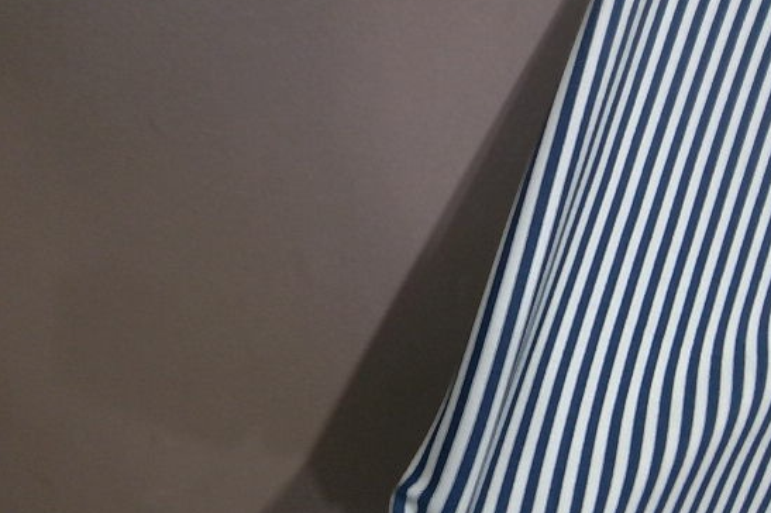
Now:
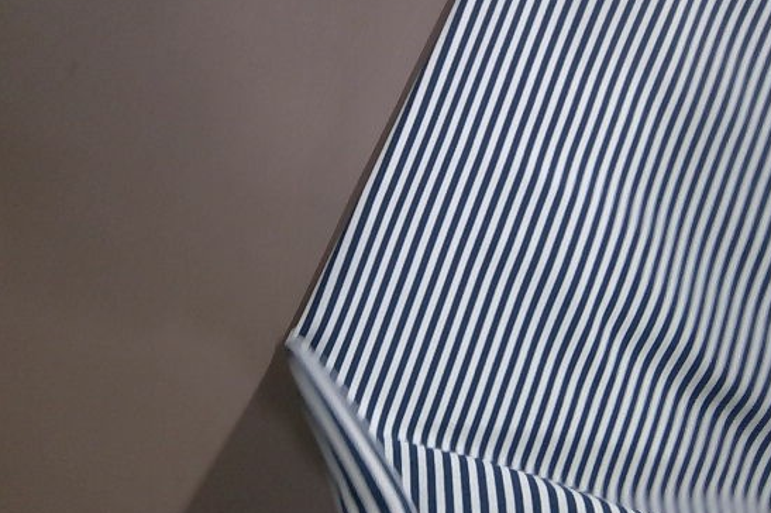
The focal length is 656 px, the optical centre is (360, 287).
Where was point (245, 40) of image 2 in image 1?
out of view
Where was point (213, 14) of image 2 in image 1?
out of view
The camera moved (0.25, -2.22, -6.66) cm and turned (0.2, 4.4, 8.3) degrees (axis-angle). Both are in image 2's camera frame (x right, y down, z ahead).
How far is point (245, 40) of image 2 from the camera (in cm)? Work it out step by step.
Match in image 1: out of view, so can't triangulate
Depth by eye ≈ 26.7 cm
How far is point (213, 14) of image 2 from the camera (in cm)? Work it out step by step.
Match in image 1: out of view, so can't triangulate
Depth by eye ≈ 26.6 cm
